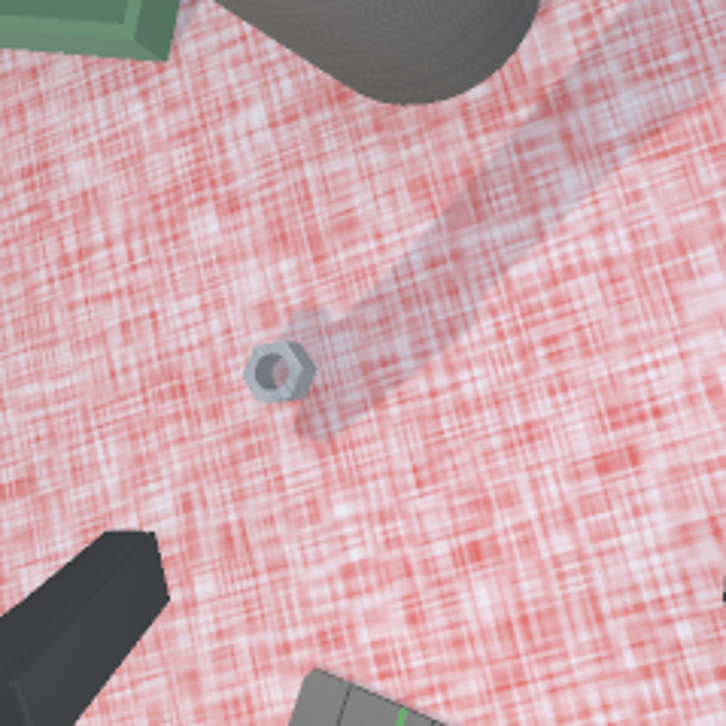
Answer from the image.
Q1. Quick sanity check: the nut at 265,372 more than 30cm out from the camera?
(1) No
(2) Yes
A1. (1)

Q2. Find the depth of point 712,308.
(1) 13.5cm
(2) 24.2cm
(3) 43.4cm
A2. (1)

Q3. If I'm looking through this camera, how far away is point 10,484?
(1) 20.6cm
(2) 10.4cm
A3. (1)

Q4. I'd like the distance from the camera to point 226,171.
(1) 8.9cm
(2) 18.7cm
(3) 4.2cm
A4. (2)

